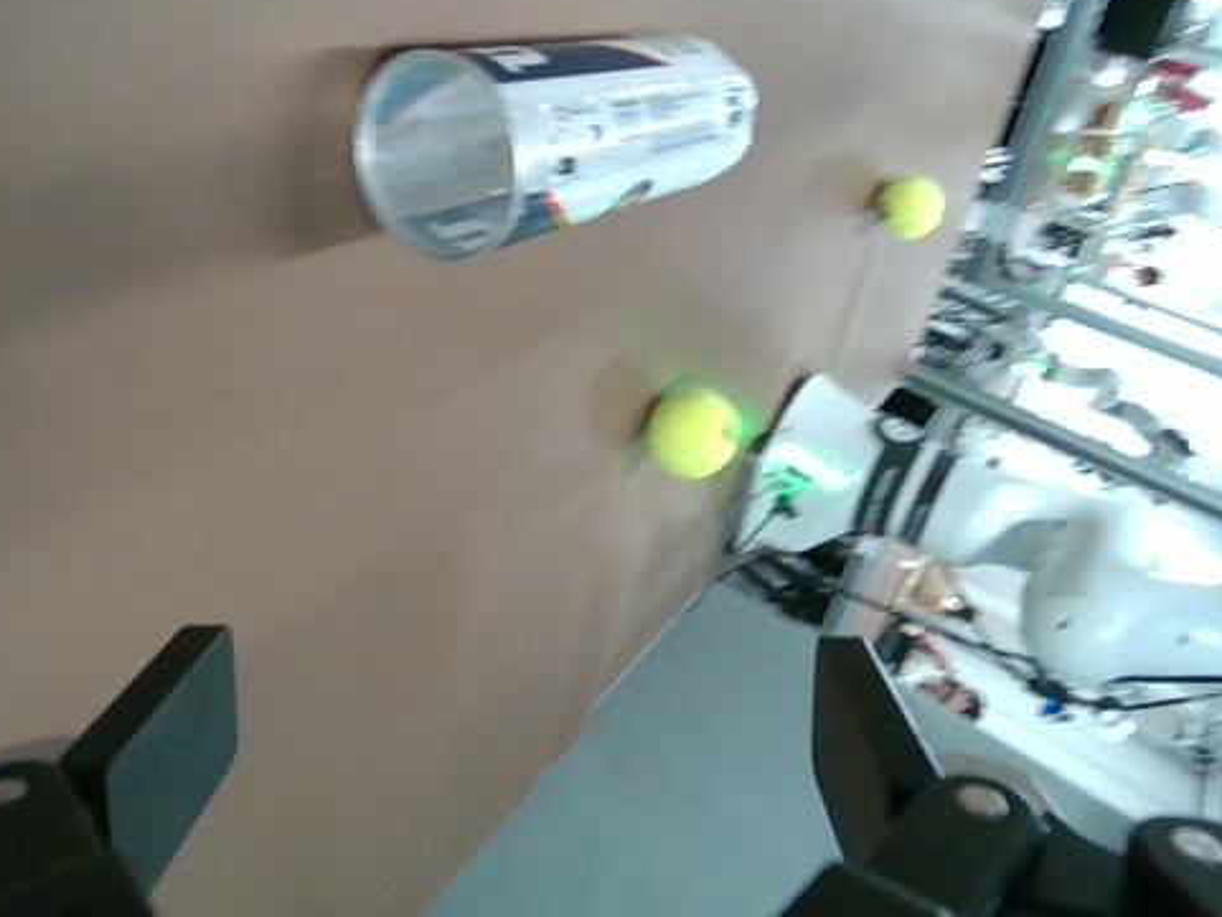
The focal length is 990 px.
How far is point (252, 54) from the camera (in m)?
0.312
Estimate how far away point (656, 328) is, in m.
0.684
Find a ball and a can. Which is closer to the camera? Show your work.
Ball: pixel (694, 428), depth ≈ 71.4 cm
Can: pixel (491, 148), depth ≈ 35.0 cm
Compare the depths: 35.0 < 71.4
Closer to the camera: can
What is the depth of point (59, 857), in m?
0.096
